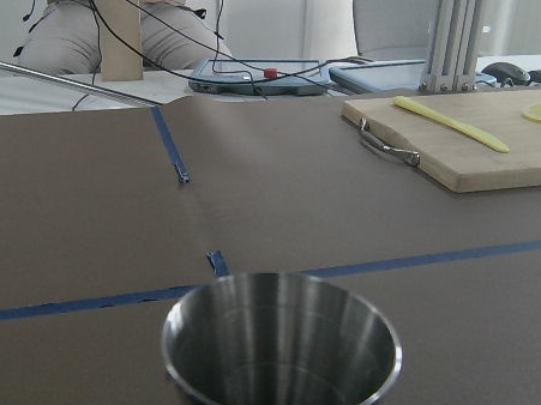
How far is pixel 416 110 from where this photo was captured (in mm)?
614

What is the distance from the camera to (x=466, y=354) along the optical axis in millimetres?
289

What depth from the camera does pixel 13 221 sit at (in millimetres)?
397

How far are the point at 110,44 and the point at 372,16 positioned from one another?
1.40m

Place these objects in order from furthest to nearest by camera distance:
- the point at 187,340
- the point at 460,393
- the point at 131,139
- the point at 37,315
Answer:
1. the point at 131,139
2. the point at 37,315
3. the point at 460,393
4. the point at 187,340

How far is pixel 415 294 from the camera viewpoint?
334mm

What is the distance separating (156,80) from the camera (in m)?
1.24

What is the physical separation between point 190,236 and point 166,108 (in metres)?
0.32

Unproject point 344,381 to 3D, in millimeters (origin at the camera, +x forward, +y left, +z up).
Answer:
(130, -17, -41)

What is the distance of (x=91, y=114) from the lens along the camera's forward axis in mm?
641

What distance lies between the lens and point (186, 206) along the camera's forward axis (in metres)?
0.43

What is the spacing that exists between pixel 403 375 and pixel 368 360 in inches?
6.36

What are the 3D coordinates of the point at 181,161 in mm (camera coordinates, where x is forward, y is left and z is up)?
(515, 83, 39)

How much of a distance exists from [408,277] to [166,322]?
249 mm

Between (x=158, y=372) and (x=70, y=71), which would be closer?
(x=158, y=372)

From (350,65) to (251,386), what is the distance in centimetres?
122.1

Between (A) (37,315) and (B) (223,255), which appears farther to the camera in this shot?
(B) (223,255)

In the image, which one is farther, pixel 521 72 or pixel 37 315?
pixel 521 72

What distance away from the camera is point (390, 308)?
12.58 inches

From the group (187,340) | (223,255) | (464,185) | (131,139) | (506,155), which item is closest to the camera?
(187,340)

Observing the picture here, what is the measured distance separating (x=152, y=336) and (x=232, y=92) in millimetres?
903

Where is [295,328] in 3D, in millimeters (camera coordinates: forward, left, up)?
(137, -6, -31)

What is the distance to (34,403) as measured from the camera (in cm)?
24.5
